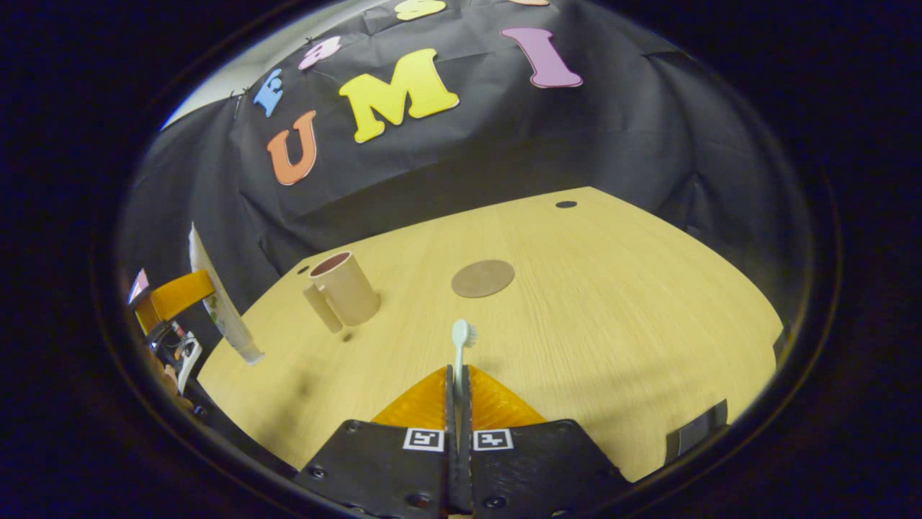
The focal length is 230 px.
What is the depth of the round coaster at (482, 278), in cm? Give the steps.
Real size ≈ 9.5 cm
Edge pixels: (451, 286), (513, 271)
Size in the image = sqrt((513 - 451)^2 + (286 - 271)^2) = 64 px
Depth = focal length * real size / size in the image = 230 * 9.5 / 64 = 34.1 cm
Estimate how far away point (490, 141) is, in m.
0.529
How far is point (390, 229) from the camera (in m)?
0.706
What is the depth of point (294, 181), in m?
0.662
